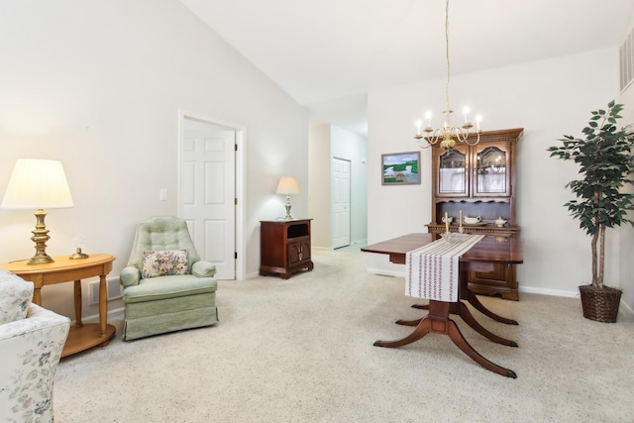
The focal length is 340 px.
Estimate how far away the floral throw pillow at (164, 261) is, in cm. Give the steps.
Endpoints: (142, 265), (188, 263)
Actual size ≈ 40.5 cm
Apparent size = sqrt((188 - 142)^2 + (265 - 263)^2) = 46 px
Distance = focal length * actual size / apparent size = 340 * 40.5 / 46 = 299.3 cm
